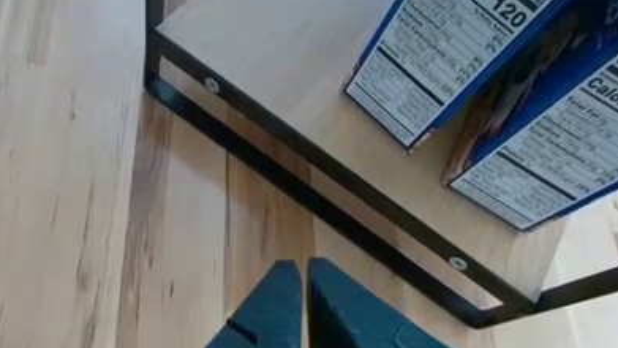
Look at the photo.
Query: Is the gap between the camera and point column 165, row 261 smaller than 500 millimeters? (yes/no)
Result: yes
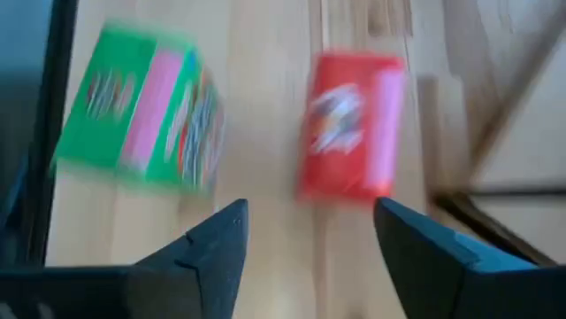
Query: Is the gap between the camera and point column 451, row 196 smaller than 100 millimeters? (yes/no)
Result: no
